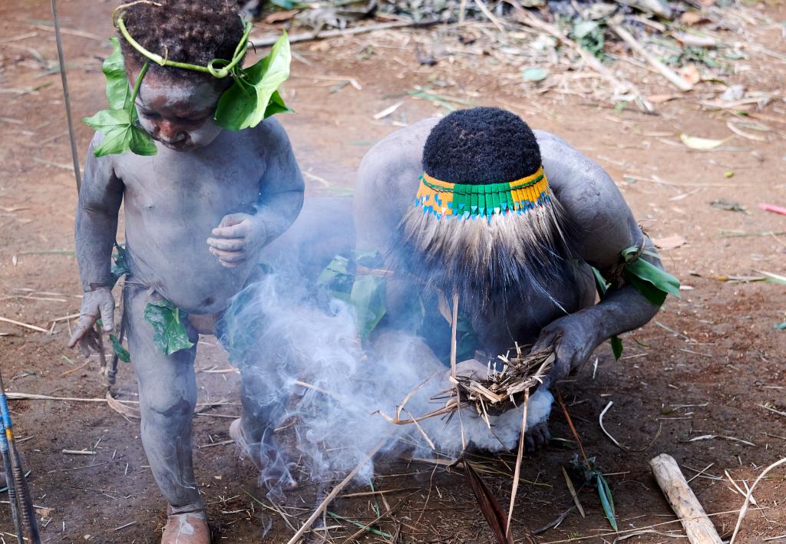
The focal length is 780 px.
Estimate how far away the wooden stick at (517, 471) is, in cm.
195.0
